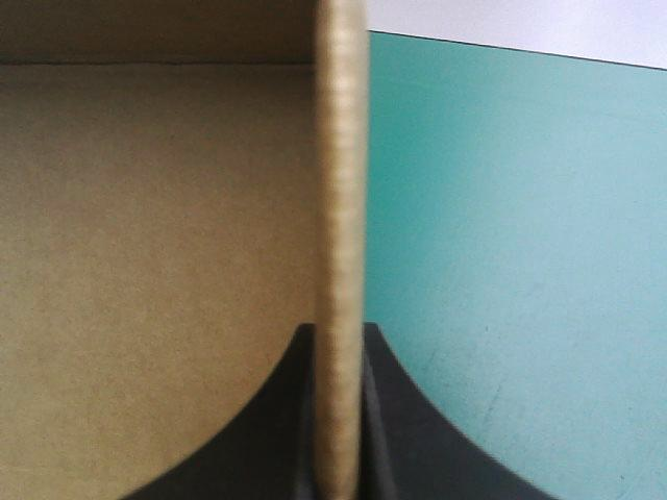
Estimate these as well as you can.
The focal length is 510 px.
In camera coordinates, pixel (425, 263) has a depth of 39cm.
In camera coordinates, pixel (26, 333) has a depth of 18cm.
In camera coordinates, pixel (636, 483) has a depth of 30cm.
In camera coordinates, pixel (106, 371) has a depth of 18cm.
In camera coordinates, pixel (395, 90) has a depth of 50cm.
